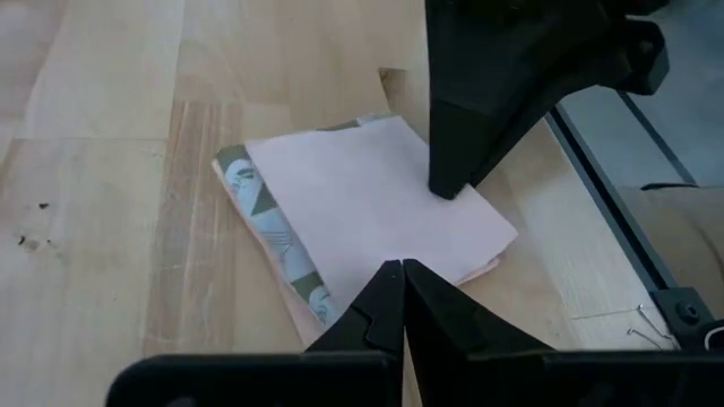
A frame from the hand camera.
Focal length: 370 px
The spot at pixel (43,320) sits 97 mm from the camera.
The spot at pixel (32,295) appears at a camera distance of 100 mm.
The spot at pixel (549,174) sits 175 mm from the camera.
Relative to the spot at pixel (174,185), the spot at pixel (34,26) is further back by 24 mm.
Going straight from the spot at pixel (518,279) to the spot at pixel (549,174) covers 64 mm.
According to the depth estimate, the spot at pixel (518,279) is 138 mm from the camera.
